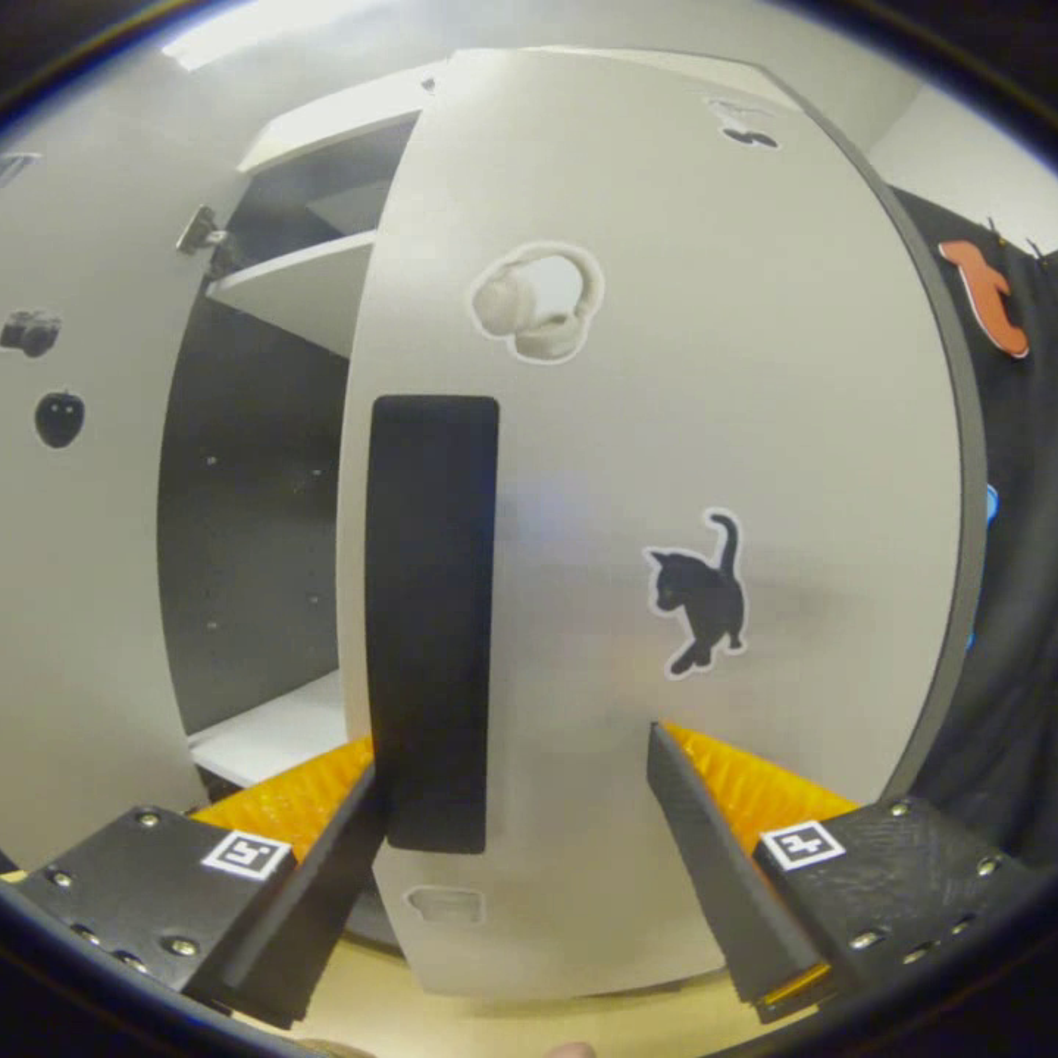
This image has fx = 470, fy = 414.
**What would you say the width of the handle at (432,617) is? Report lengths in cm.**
Around 3.1 cm, I'd say.

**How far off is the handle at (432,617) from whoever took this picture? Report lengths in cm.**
About 11.3 cm.

